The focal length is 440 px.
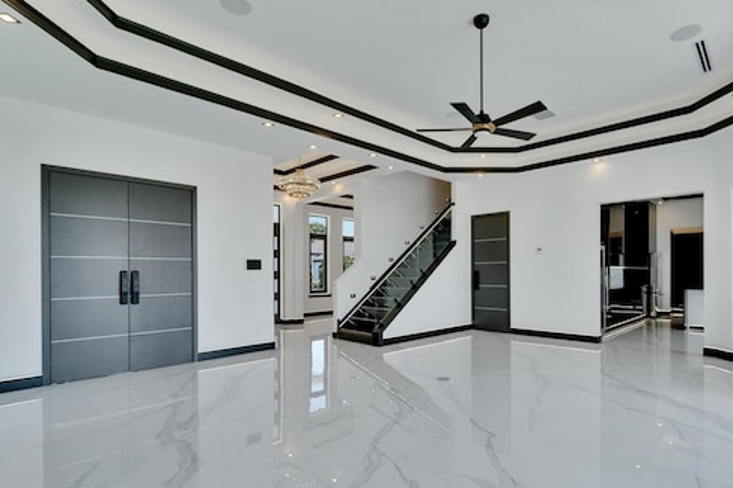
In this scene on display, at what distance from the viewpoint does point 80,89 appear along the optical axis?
525cm

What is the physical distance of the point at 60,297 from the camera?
5814 mm

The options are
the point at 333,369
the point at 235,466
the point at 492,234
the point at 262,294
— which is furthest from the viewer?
the point at 492,234

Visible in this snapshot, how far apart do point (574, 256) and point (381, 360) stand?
4240mm

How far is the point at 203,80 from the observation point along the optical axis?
5.49m

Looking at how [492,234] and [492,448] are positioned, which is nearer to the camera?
[492,448]

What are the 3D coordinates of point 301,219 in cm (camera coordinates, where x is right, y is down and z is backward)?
(-167, -64, -1207)

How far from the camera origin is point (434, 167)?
8653mm

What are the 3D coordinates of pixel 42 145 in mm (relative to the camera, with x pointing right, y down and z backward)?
(-3806, -1149, -5753)

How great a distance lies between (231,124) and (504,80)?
3670 millimetres

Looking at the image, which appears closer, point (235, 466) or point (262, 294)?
point (235, 466)

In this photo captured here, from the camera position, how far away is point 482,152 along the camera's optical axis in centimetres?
850

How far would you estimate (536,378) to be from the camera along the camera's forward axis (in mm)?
5185

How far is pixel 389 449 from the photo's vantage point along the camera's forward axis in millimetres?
3246

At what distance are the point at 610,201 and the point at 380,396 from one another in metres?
5.66

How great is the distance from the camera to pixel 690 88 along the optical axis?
559cm

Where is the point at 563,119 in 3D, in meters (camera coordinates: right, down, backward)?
(3.24, -2.02, -6.98)

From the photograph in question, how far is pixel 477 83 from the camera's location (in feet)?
18.9

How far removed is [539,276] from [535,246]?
2.01 feet

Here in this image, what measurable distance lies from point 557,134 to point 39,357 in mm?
8294

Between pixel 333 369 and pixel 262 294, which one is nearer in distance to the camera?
pixel 333 369

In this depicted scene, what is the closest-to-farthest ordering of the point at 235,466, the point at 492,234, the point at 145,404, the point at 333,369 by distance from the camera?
1. the point at 235,466
2. the point at 145,404
3. the point at 333,369
4. the point at 492,234

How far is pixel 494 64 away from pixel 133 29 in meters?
3.78
